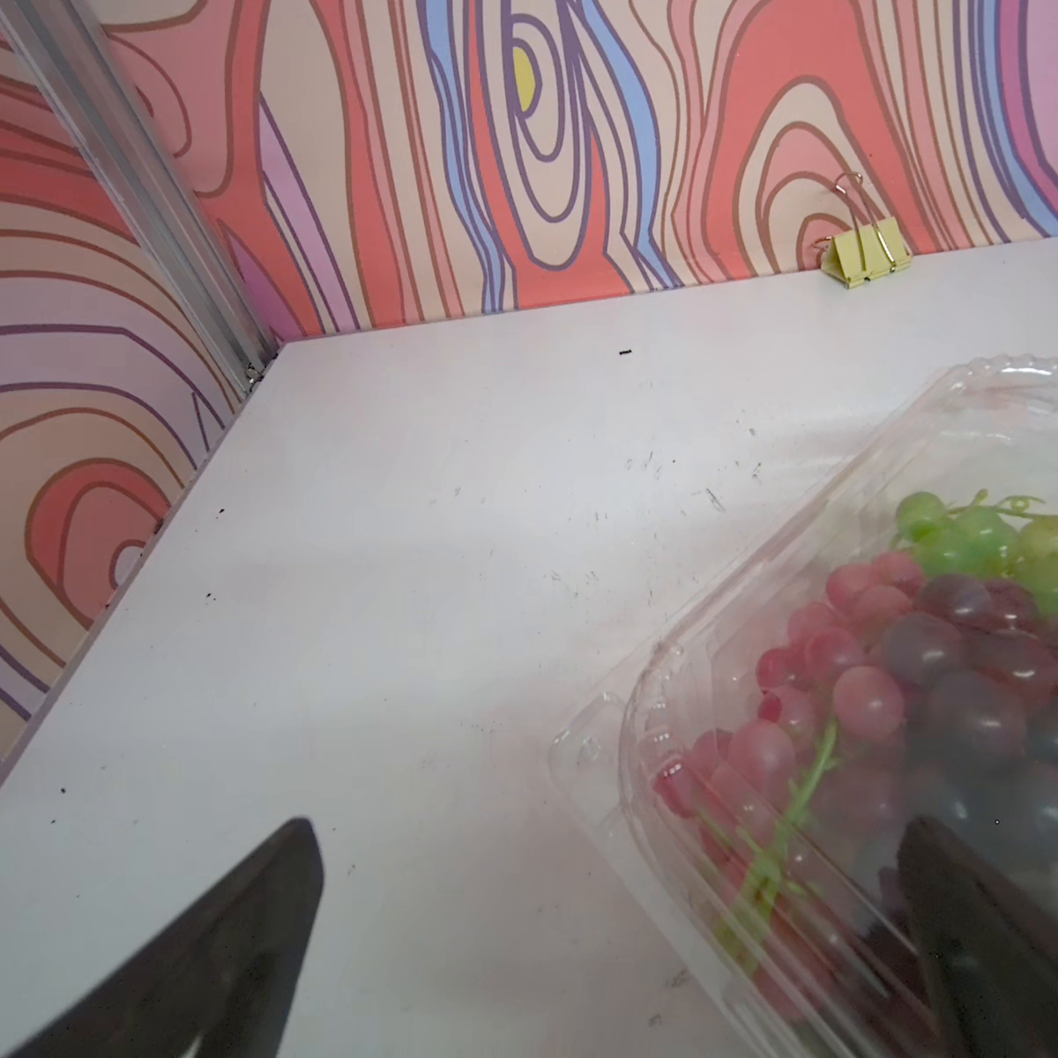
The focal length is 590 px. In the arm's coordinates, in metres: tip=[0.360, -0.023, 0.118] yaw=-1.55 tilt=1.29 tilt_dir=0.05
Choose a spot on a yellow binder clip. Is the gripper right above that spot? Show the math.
Yellow binder clip: pixel (863, 253)
Spot straight below the gripper: (651, 1000)
Error right in the image: about 0.169 m
Error up in the image: about 0.377 m
Image right, in the arm's axes = (cos(yaw), sin(yaw)) = (cos(-1.55), sin(-1.55)) = (0.021, -1.000)
Image up, in the arm's axes = (-sin(yaw), cos(yaw)) = (1.000, 0.021)
Move = error right * image right + error up * image up = 0.169 * (0.021, -1.000) + 0.377 * (1.000, 0.021) = (0.381, -0.161) m
Goal = tip + move = (0.360, -0.023) + (0.381, -0.161) = (0.741, -0.184) m
Distance to move = sqrt(0.381^2 + (-0.161)^2) = 0.414 m
Lined up (within 0.02 m)? 0.414 >= 0.02, so no
